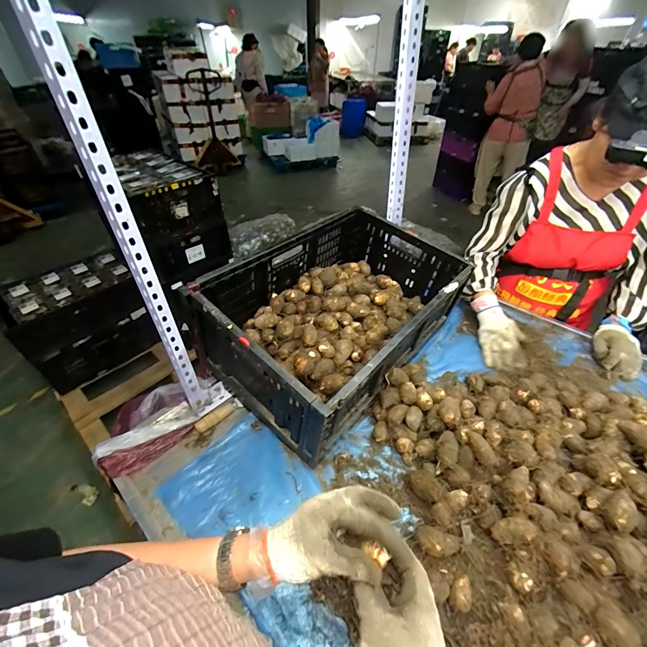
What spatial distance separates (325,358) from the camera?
714 mm

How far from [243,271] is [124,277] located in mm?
1357

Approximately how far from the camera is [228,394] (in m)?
0.788

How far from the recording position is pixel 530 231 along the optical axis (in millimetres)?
871

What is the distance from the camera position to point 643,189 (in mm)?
755

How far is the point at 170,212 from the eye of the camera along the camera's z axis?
1545mm

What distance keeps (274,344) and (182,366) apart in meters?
0.212

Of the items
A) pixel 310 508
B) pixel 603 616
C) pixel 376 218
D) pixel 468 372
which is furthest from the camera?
pixel 376 218

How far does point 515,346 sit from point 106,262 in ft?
6.677

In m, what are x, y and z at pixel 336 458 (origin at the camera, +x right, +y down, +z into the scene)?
(0.026, 0.276, 0.654)

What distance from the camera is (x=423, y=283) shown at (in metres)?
0.942

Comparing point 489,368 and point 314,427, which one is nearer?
point 314,427

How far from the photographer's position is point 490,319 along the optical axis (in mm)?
909

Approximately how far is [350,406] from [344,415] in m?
0.023

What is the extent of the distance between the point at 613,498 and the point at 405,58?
0.956 metres

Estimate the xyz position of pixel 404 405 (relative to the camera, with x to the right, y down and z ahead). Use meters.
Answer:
(0.176, 0.178, 0.699)

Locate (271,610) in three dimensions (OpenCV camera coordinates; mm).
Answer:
(-78, 430, 481)

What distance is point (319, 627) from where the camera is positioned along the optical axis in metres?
0.468

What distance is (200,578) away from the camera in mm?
326

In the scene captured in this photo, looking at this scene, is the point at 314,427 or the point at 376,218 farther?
the point at 376,218

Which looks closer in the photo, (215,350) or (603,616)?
(603,616)

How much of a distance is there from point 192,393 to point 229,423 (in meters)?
0.107

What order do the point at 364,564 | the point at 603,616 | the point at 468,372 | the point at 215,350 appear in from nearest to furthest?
the point at 364,564, the point at 603,616, the point at 215,350, the point at 468,372
